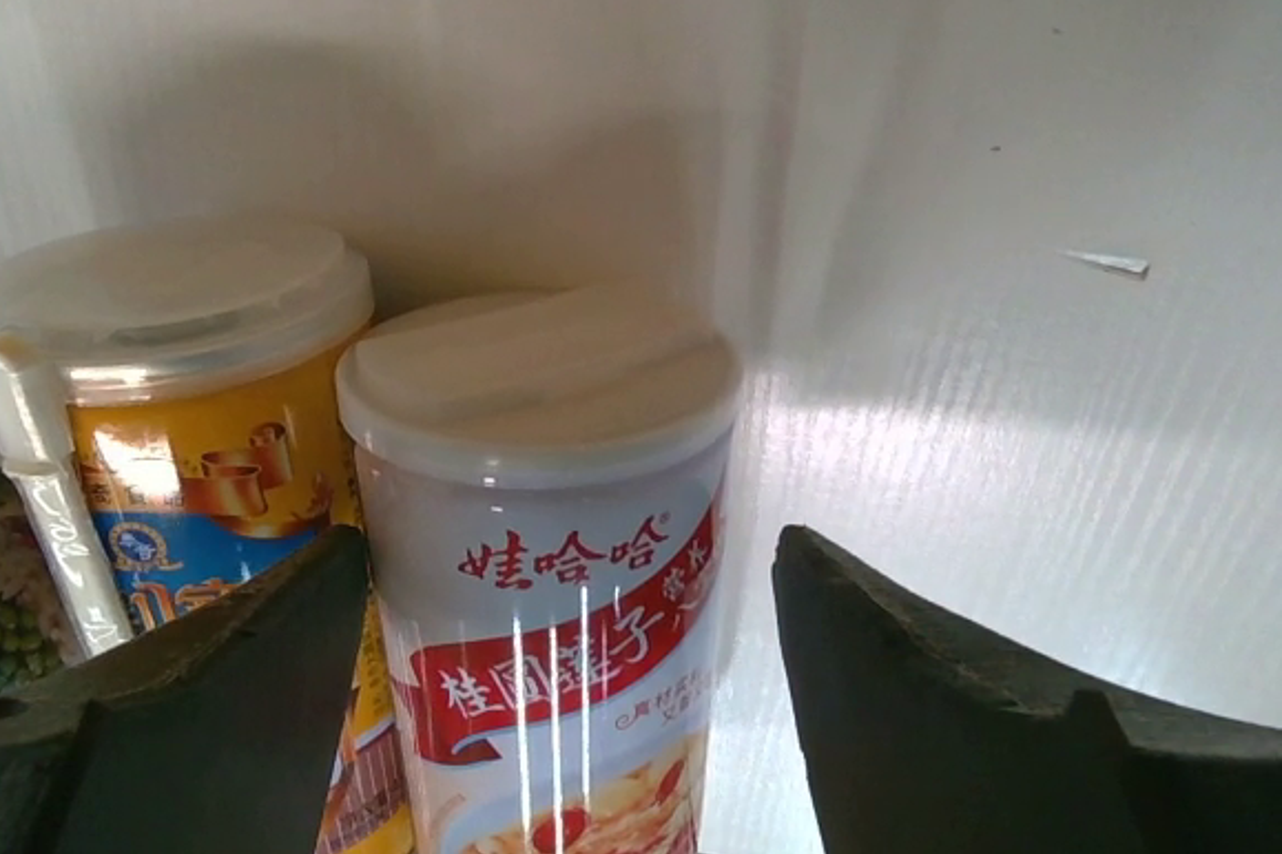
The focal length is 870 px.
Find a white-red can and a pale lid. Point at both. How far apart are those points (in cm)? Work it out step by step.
White-red can: at (541, 436), depth ≈ 11.9 cm
Pale lid: at (590, 386), depth ≈ 12.8 cm
Gap across the image ≈ 1.0 cm
Depth gap = 12.8 - 11.9 = 0.9 cm
Total distance = √(gap across the image² + depth gap²) = √(1.0² + 0.9²) = 1.3 cm
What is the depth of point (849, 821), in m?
0.108
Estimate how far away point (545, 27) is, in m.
0.150
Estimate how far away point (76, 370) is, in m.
0.124
